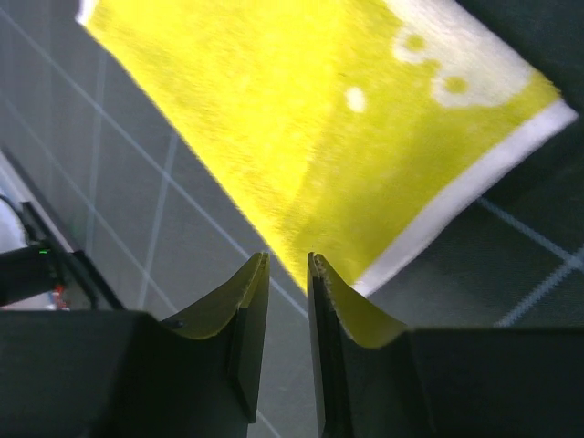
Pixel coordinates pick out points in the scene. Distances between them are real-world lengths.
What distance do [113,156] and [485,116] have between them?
0.951 feet

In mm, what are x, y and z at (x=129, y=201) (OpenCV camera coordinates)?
(-142, -15, 308)

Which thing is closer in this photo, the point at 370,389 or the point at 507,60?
the point at 370,389

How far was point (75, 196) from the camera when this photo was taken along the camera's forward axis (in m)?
0.383

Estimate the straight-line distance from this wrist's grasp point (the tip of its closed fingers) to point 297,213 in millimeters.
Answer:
29

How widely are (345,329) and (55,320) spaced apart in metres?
0.050

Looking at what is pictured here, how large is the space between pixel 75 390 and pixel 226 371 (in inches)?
1.34

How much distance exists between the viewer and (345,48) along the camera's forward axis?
0.140 metres

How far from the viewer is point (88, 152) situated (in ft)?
1.102

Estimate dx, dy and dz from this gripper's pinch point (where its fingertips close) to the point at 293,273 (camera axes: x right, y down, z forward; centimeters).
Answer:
(0.3, 0.9, 2.7)

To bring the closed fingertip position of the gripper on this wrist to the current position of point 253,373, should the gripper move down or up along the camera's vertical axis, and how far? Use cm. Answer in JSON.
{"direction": "down", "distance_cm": 2.5}

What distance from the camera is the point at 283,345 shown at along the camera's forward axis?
0.225m

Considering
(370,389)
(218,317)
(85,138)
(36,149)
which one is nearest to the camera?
(370,389)

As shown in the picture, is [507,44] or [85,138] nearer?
[507,44]

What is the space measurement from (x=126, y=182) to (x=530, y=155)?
288 mm

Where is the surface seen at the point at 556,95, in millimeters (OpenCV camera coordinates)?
(80, -38, 108)

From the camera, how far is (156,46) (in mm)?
205

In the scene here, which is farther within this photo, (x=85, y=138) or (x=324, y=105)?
(x=85, y=138)

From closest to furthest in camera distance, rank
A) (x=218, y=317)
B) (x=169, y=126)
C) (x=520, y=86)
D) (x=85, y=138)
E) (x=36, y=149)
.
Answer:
(x=218, y=317) → (x=520, y=86) → (x=169, y=126) → (x=85, y=138) → (x=36, y=149)

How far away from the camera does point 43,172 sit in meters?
0.427

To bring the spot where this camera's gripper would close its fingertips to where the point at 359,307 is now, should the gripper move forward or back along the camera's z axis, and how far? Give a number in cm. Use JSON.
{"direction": "back", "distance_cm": 6.1}

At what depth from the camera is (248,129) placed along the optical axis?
0.179 m

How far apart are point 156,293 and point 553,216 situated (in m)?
0.296

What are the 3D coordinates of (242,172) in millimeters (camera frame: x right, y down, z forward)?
(-26, -23, 184)

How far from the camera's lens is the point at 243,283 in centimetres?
10.5

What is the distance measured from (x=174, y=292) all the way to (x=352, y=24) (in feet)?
0.797

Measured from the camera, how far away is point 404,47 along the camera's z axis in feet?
0.416
